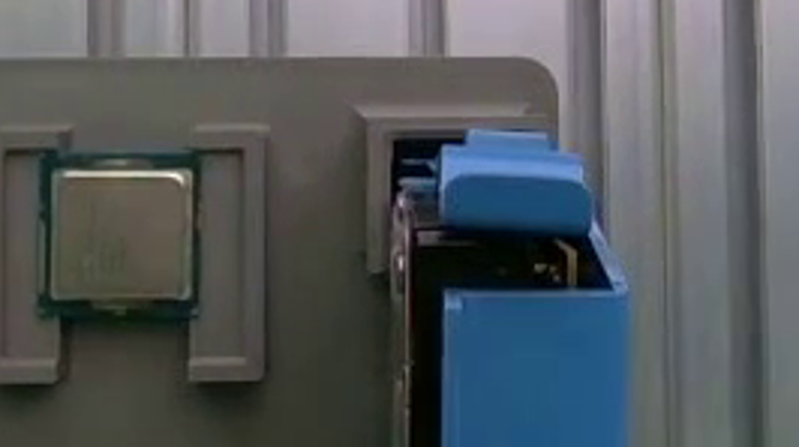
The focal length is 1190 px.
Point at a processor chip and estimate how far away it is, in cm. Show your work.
Position in the image: (118, 211)
Edges: (117, 157), (117, 313)
Apparent size = 313 - 157 = 156 px
True size: about 3.6 cm
Distance = focal length * true size / apparent size = 1190 * 3.6 / 156 = 27.5 cm
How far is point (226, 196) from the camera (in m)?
0.280
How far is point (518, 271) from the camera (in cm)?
13.6
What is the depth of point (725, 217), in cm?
29.9
